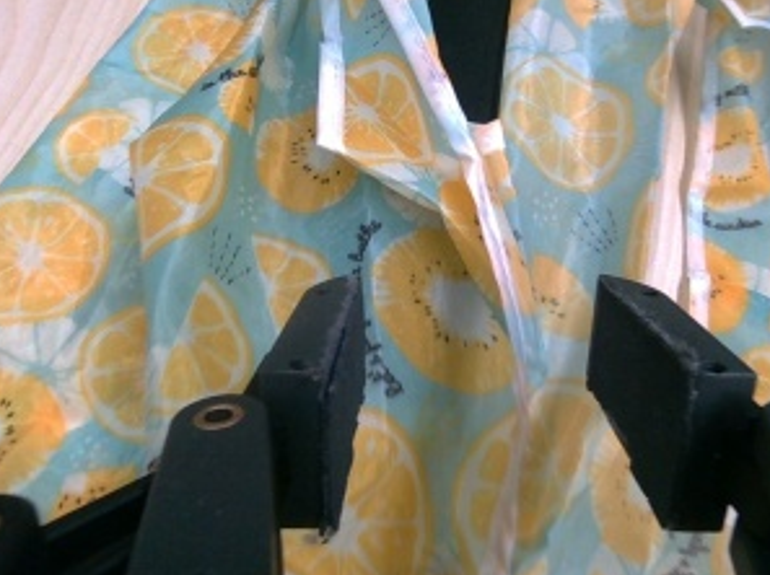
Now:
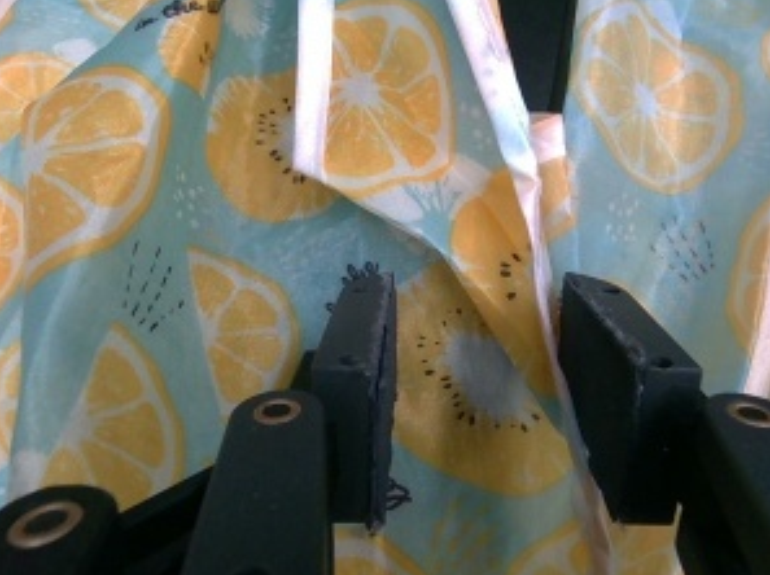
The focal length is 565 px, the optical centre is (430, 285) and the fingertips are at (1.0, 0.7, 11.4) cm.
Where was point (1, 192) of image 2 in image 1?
[83, 214]
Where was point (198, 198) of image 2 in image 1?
[254, 202]
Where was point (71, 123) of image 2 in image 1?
[166, 153]
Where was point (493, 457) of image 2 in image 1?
[461, 366]
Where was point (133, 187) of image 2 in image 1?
[210, 192]
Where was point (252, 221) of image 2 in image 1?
[295, 214]
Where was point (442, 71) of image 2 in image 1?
[415, 98]
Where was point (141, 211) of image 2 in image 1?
[216, 208]
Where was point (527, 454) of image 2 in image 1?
[487, 365]
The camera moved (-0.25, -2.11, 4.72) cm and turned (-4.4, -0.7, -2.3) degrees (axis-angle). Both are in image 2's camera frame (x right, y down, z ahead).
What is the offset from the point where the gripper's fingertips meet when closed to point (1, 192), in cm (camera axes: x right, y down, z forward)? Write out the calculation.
Same point in image 1: (83, 214)
Lens distortion: small
Without the rotation = (83, 214) rotated by (4.4, 0.7, 2.3) degrees = (92, 156)
Parallax in x = 92 - 1 = 91 px
Pixels from centre = 92 - 430 = -338 px
Depth = (focal length * move right - pixels from centre * move ahead) / parallax = (565 * (-0.25) - (-338) * 4.72) / 91 = (-141.25 - (-1595.36)) / 91 = 1454.11 / 91 = 16.0 cm
Right of the camera: about -12.3 cm
Down from the camera: about -2.6 cm
From the fingertips = (right, down, depth) - fingertips = (-12.3, -2.6, 16.0) - (1.0, 0.7, 11.4) = (-13.3, -3.3, 4.6) cm
Between the fingers? no
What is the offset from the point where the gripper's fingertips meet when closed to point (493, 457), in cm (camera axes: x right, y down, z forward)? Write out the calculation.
Same point in image 1: (461, 366)
Lens distortion: small
Without the rotation = (461, 366) rotated by (4.4, 0.7, 2.3) degrees = (465, 323)
Parallax in y = 323 - 457 = -134 px
Pixels from centre = 323 - 285 = 38 px
Depth = (focal length * move down - pixels from centre * move ahead) / parallax = (565 * (-2.11) - 38 * 4.72) / (-134) = (-1192.15 - 179.36) / (-134) = -1371.51 / (-134) = 10.2 cm
Right of the camera = (x - centre x) * depth / focal length = (493 - 430) * 10.2 / 565 = 1.1 cm
Down from the camera = (y - centre y) * depth / focal length = (457 - 285) * 10.2 / 565 = 3.1 cm
From the fingertips = (right, down, depth) - fingertips = (1.1, 3.1, 10.2) - (1.0, 0.7, 11.4) = (0.1, 2.4, -1.2) cm
Between the fingers? no
